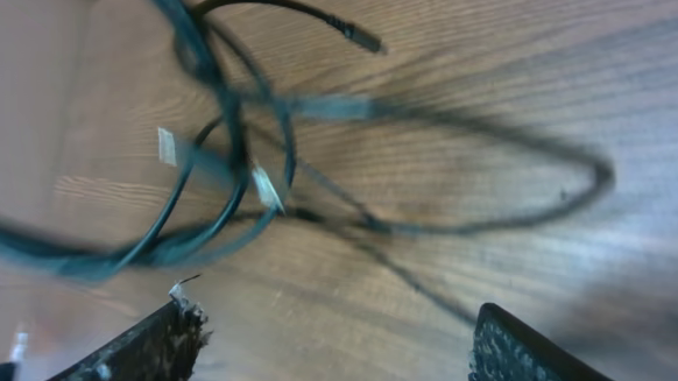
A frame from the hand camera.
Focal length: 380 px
Operator: camera to pixel 479,138 distance pls
A) 9.5 in
B) 19.5 in
Robot: A
Operator: What's the as-the-crow-flies distance from pixel 304,255 to pixel 270,15?
A) 6.4 in
B) 10.2 in
Robot: B
Operator: Quick one: pixel 277,318 nearer the lens than pixel 270,15?
A) Yes
B) No
Robot: A
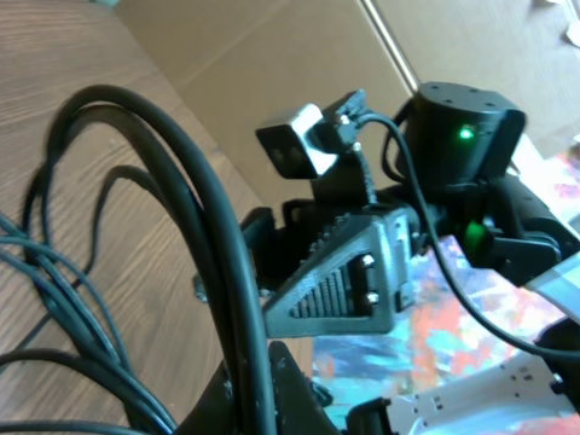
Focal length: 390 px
Operator: camera to pixel 87,77 distance pls
A) 115.8 in
B) 24.2 in
C) 53.0 in
Robot: B
Operator: What's the as-the-crow-flies distance from pixel 496,98 to pixel 576,151?
A) 101.1 in
B) 56.8 in
C) 180.2 in
D) 31.9 in
Robot: D
Operator: Quick one: pixel 238,255 nearer the lens than pixel 477,395?
A) No
B) Yes
Robot: B
